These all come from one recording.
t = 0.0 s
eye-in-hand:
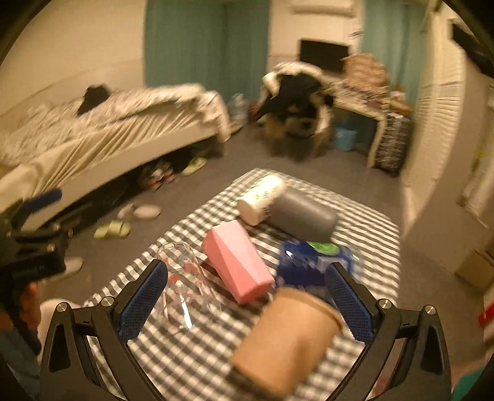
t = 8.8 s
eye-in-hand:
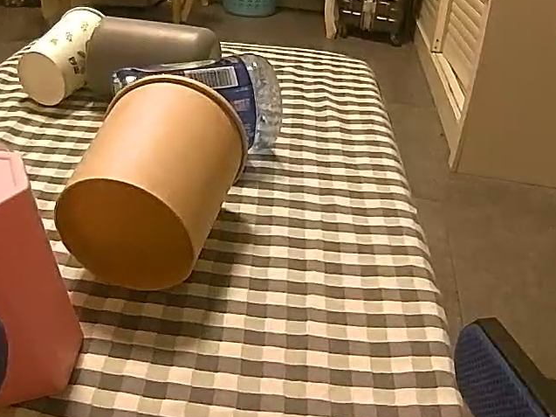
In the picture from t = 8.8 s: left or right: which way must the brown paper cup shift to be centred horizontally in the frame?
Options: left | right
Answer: right
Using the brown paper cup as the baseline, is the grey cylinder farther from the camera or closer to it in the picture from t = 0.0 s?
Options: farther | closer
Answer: farther
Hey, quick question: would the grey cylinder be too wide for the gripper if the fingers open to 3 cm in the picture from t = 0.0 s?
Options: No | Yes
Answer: Yes
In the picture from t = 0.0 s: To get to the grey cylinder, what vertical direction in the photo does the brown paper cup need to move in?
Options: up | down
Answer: up
